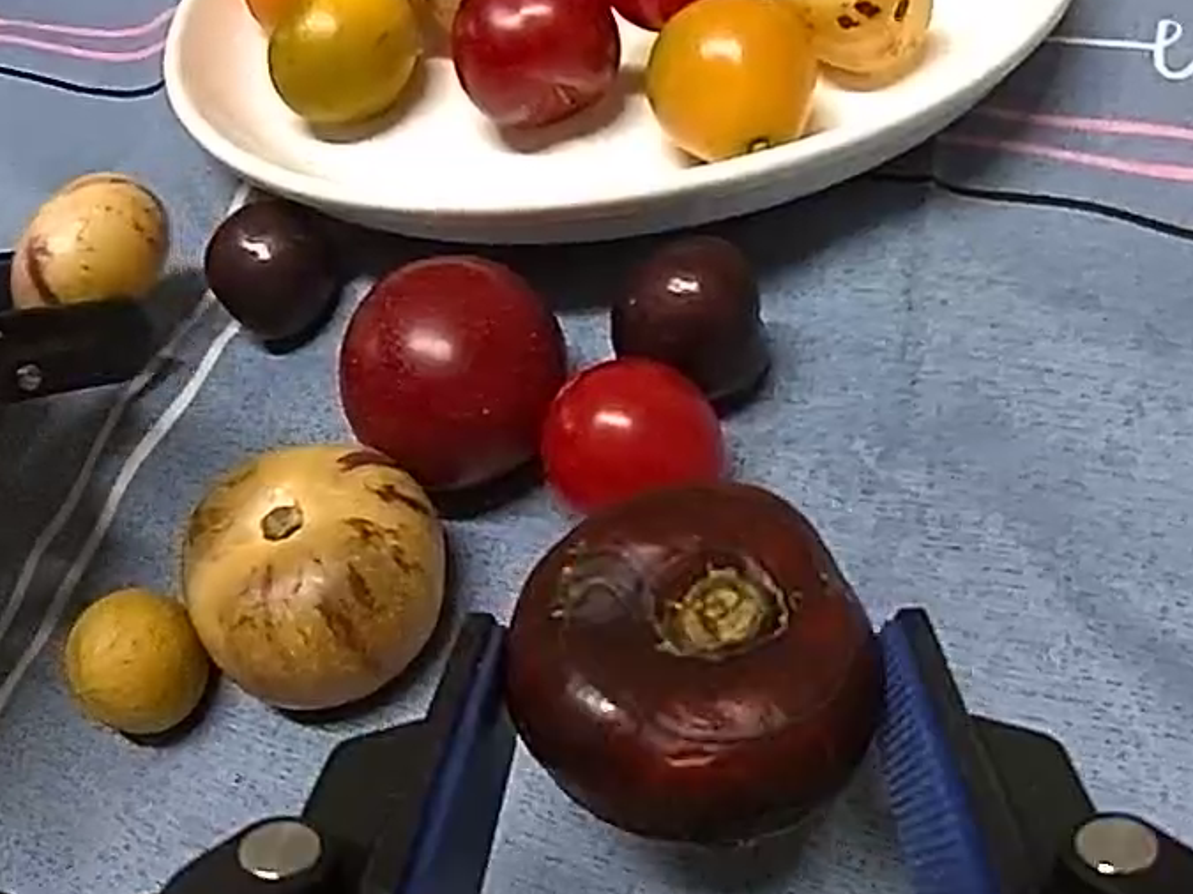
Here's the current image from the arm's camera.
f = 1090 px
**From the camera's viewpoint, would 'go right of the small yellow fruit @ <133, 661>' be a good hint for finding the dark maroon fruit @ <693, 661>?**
Yes.

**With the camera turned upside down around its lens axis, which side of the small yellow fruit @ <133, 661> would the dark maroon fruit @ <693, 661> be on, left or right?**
Left.

